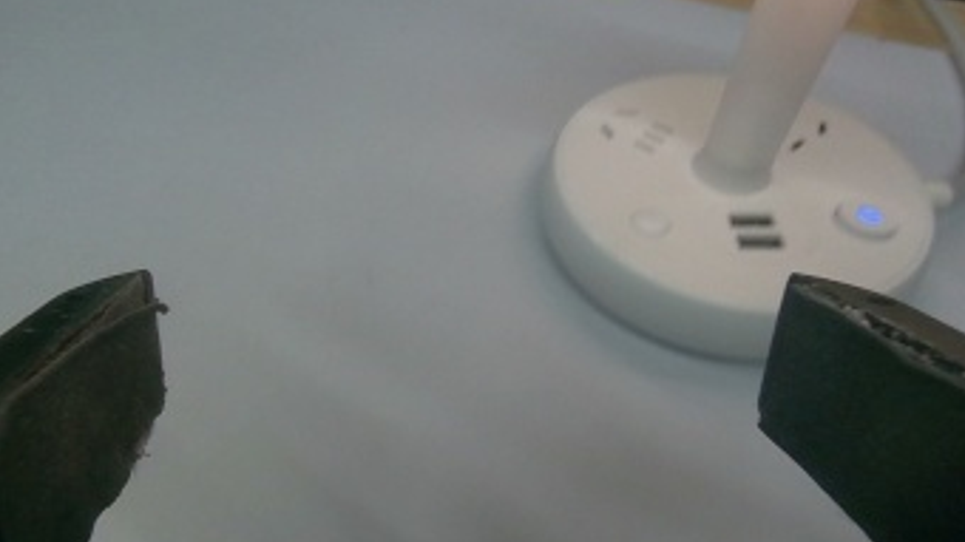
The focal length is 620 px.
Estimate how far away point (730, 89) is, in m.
0.182
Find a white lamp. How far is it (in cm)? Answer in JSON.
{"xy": [725, 183], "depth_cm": 19.5}
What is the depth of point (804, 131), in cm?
21.2
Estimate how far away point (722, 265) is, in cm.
17.8
